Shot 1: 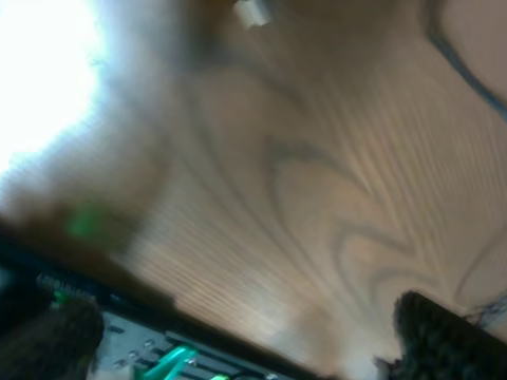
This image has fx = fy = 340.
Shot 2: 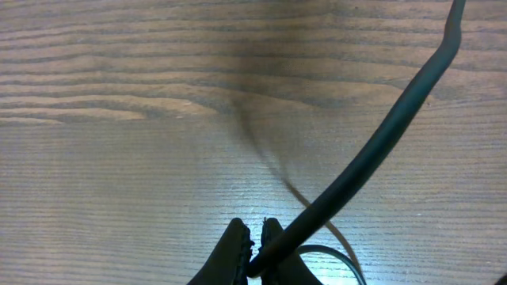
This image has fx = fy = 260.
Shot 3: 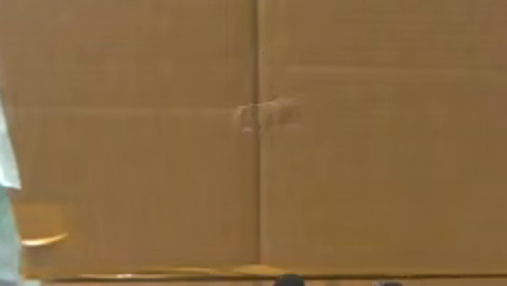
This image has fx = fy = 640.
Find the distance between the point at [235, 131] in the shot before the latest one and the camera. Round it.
8 inches
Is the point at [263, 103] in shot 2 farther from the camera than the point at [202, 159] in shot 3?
Nope
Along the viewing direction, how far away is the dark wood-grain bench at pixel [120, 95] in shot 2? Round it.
8 inches
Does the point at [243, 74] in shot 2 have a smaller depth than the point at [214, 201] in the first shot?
Yep
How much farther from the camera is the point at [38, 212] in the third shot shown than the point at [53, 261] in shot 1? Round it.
14 inches
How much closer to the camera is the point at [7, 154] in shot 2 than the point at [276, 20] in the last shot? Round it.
10 inches
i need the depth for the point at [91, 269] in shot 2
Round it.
9 inches
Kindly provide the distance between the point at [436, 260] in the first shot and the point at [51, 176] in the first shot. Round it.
14 inches
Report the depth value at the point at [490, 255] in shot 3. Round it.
23 inches
